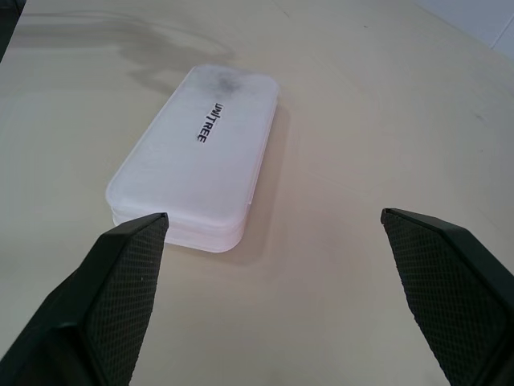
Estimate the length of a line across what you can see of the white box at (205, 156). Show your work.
Actual span ≈ 7.1 cm
Edge pixels: (139, 139), (258, 170)
Span in the image = √((258 - 139)² + (170 - 139)²) = 123 px
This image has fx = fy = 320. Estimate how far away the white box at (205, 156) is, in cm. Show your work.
Distance from the camera = focal length · actual span / span in the image = 320 · 7.1 / 123 = 18.5 cm
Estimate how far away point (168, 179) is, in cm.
16.4
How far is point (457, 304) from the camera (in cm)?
6.7
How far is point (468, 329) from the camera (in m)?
0.064
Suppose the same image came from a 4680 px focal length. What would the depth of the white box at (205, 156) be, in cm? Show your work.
Distance from the camera = focal length · actual span / span in the image = 4680 · 7.1 / 123 = 270.1 cm
